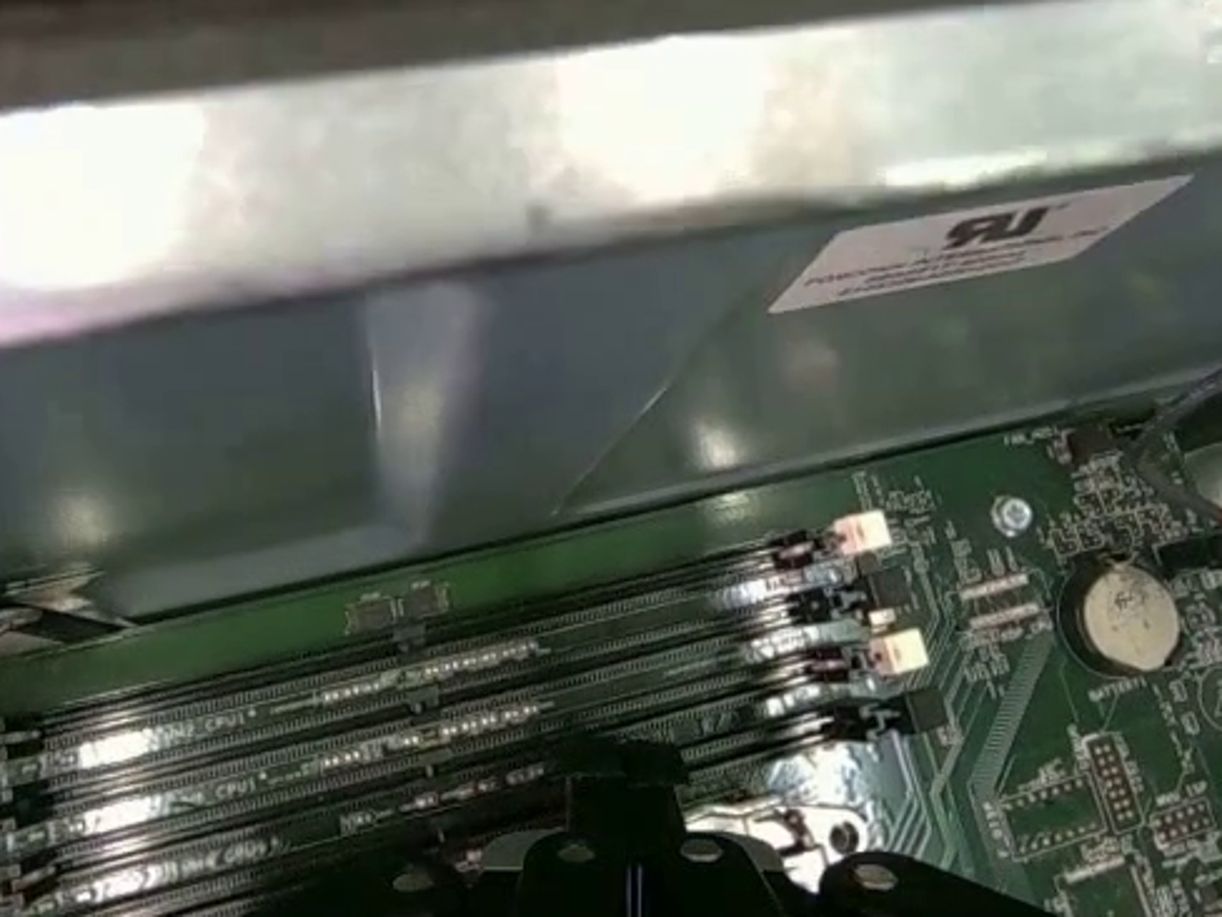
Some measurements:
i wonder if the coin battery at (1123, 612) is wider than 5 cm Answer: no
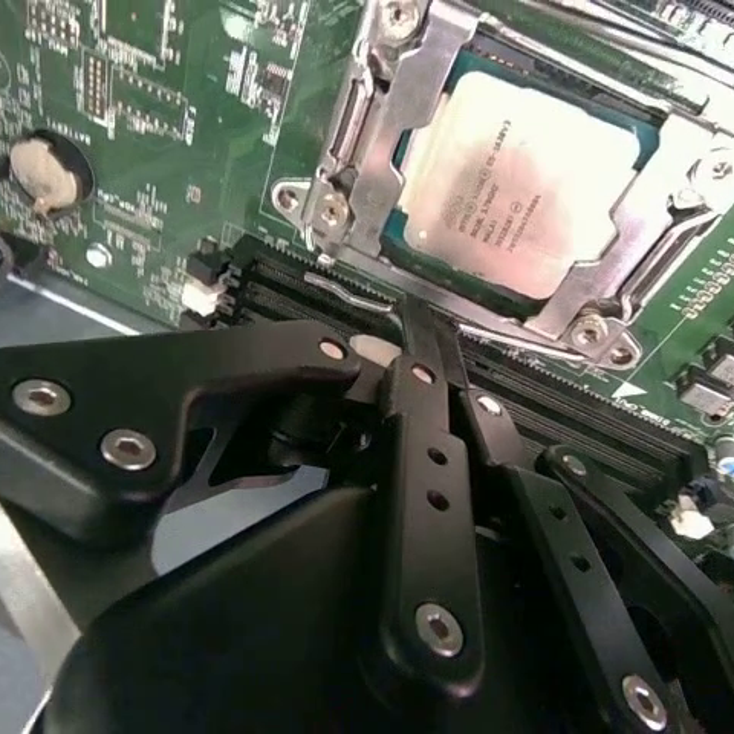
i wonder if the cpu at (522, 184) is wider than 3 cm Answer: yes
